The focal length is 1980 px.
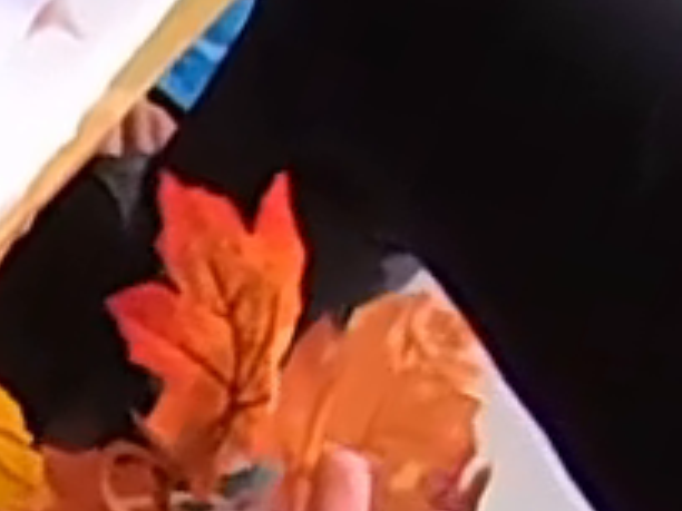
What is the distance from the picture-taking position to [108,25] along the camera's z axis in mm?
427

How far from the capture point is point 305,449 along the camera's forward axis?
1.732 ft

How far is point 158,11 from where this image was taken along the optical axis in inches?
17.06

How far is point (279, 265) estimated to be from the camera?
1.633ft

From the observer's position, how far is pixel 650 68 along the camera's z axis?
668 mm

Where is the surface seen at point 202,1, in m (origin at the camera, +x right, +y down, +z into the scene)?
(-0.032, -0.058, 0.454)

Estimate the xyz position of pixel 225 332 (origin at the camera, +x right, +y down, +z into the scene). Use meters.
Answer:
(-0.031, 0.020, 0.527)

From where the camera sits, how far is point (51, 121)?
0.423 m

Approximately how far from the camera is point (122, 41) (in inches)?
16.89

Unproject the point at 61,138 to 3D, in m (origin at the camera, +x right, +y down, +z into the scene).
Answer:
(-0.060, -0.025, 0.425)

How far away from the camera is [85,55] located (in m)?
0.425

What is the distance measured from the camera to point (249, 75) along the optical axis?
68.5 cm
